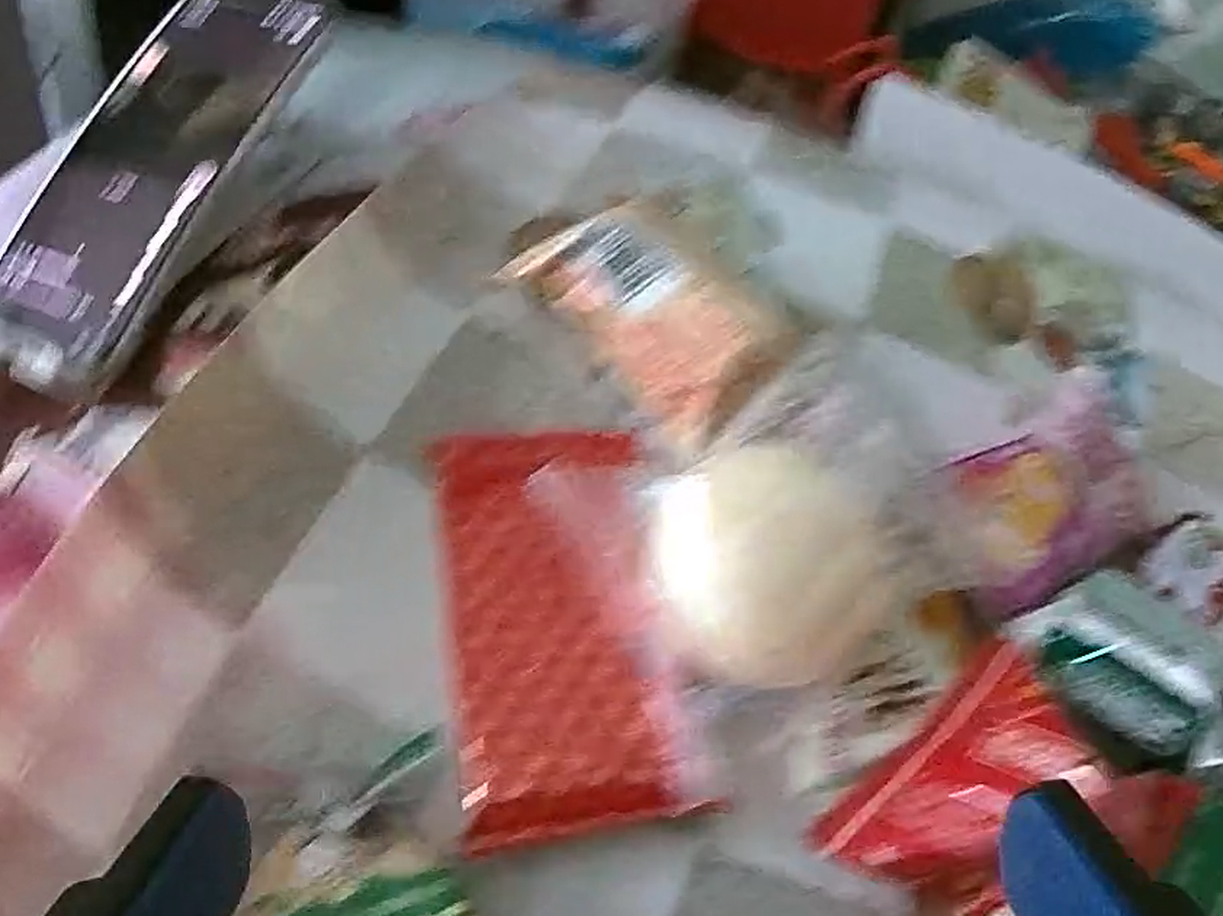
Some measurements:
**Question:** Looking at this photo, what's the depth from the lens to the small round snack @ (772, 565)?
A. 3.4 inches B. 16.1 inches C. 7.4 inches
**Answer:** C. 7.4 inches

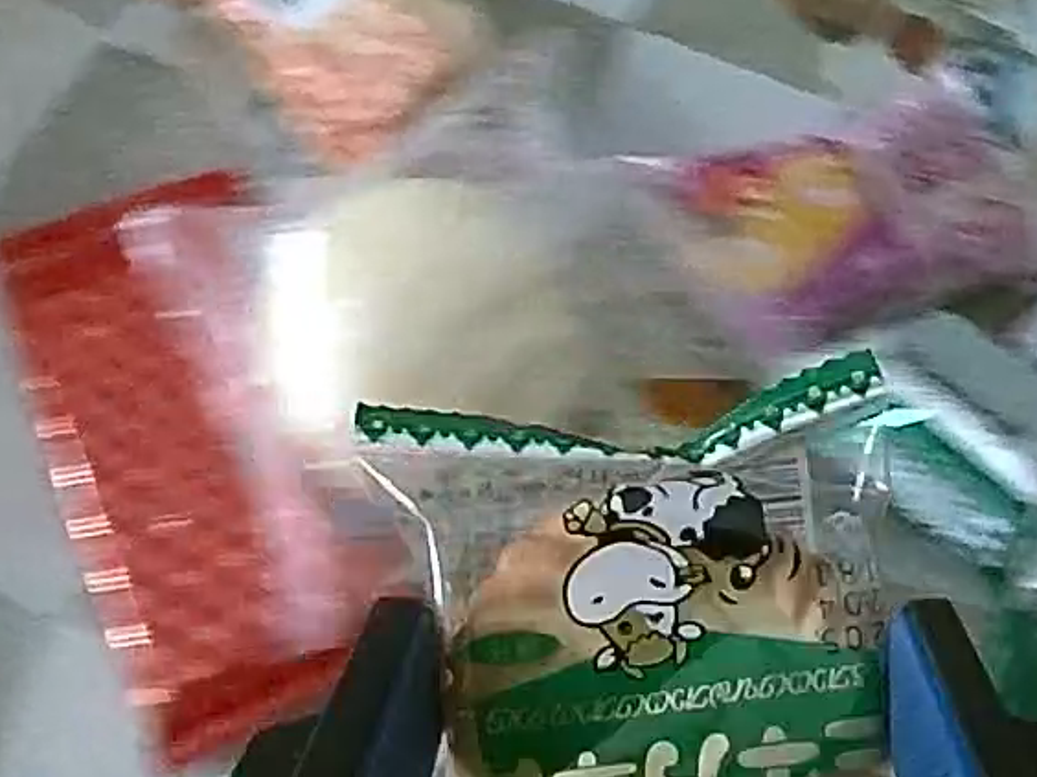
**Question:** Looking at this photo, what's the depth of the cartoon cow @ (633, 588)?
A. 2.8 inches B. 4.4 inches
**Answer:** B. 4.4 inches

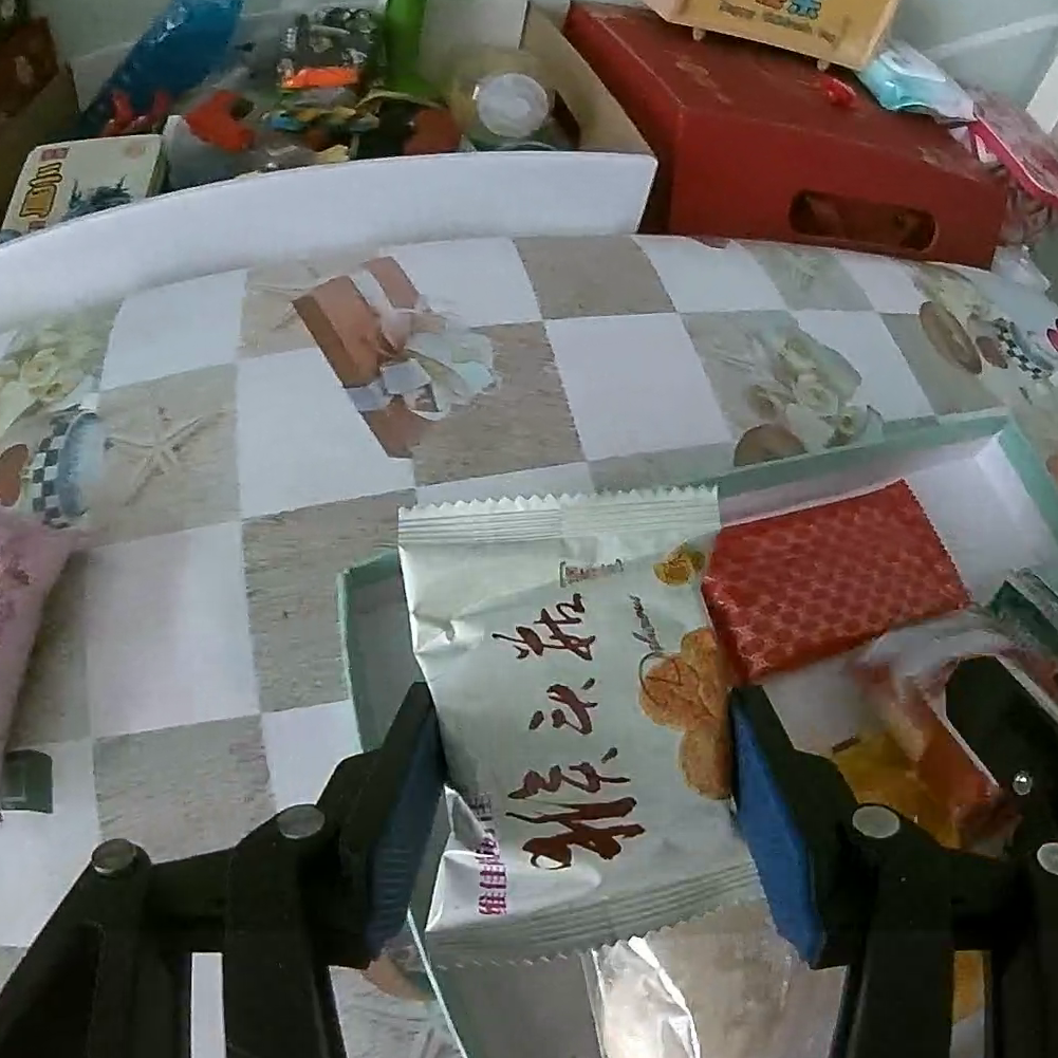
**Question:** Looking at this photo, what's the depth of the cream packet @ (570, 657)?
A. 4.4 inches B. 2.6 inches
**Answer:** A. 4.4 inches

